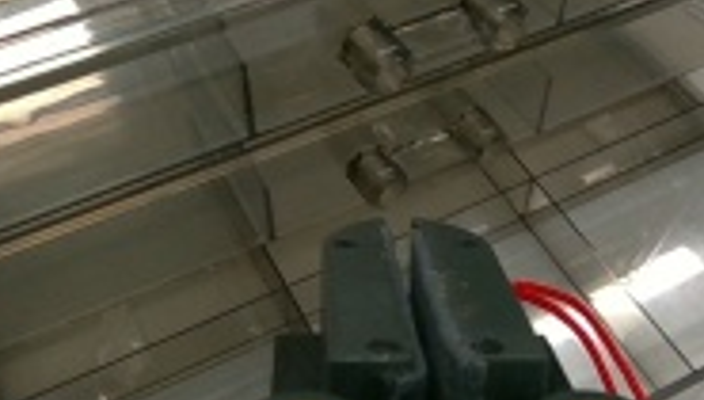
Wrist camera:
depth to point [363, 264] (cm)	10
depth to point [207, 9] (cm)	13
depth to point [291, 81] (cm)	15
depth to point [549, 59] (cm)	19
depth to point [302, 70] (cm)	15
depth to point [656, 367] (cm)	21
